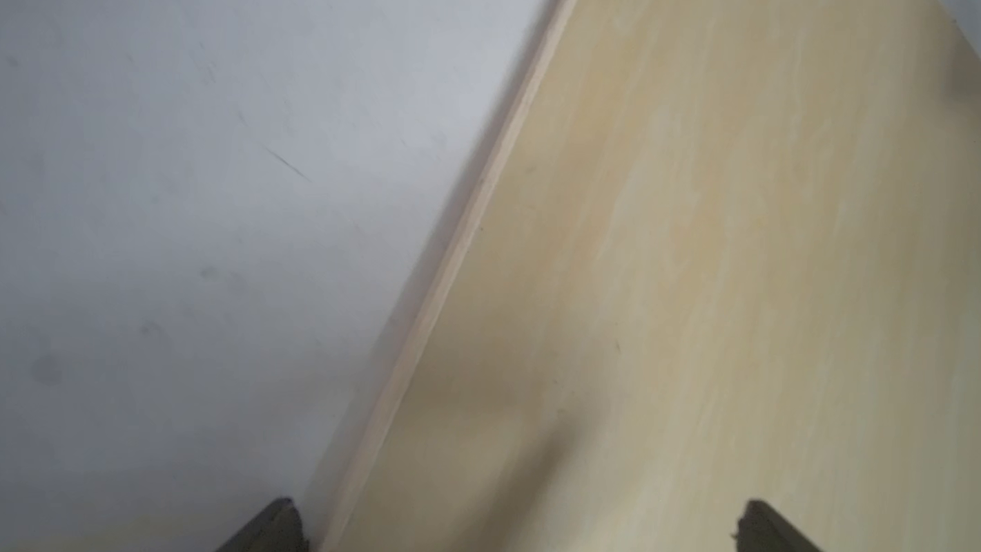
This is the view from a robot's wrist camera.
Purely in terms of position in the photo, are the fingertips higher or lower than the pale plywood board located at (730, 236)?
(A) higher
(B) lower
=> (B)
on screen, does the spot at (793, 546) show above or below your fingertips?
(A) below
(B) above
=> (A)
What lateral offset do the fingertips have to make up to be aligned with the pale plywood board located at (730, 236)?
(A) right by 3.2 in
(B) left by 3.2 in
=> (A)
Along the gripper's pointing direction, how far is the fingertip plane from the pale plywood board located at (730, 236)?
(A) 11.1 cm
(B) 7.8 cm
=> (B)
